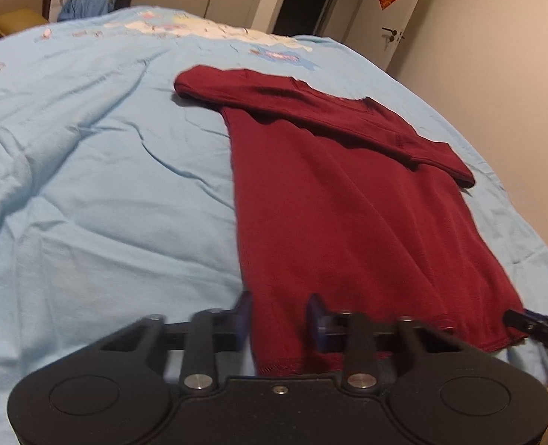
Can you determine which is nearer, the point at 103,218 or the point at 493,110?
the point at 103,218

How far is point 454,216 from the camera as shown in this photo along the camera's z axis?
295 millimetres

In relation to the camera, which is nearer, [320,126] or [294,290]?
[294,290]

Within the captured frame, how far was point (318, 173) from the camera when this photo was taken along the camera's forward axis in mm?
256

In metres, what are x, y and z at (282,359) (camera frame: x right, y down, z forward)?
(0.004, 0.074, 0.137)

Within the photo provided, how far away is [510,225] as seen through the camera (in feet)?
1.271

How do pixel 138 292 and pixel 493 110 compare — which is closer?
pixel 138 292

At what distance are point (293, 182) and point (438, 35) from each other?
2603 mm

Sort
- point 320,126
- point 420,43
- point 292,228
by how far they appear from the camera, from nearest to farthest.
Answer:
point 292,228, point 320,126, point 420,43

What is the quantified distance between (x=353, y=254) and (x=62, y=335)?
19.7 cm

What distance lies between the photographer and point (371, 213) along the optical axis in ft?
0.719

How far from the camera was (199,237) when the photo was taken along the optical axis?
0.182m

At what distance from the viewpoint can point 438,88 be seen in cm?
180.2

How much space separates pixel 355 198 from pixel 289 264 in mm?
92

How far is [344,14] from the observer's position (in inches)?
114.39

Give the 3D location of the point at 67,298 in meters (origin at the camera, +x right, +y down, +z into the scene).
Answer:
(-0.118, 0.041, 0.122)

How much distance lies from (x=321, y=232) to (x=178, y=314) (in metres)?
0.117

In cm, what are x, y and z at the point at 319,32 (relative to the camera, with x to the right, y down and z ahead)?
(66.4, -289.6, 347.5)

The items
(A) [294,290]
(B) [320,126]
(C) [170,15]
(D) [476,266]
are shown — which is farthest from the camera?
(C) [170,15]

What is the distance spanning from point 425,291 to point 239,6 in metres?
2.939

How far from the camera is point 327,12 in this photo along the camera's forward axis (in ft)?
10.711

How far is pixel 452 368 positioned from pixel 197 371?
6.6cm

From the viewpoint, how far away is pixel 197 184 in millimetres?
217
